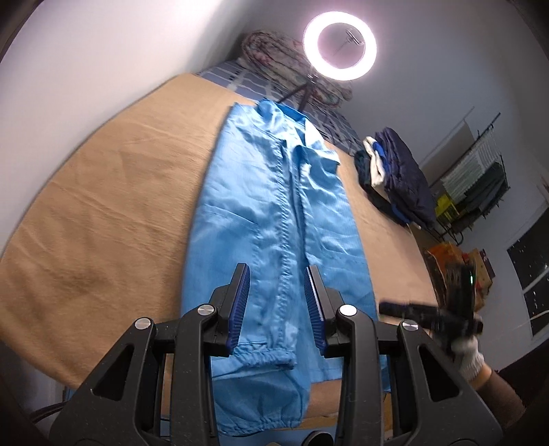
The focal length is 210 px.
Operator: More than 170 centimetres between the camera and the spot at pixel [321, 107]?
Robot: Nope
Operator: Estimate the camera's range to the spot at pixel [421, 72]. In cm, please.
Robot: 121.8 centimetres
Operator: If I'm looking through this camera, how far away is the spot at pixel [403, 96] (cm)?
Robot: 144.4 centimetres
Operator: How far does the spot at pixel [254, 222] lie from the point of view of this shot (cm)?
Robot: 29.1 centimetres
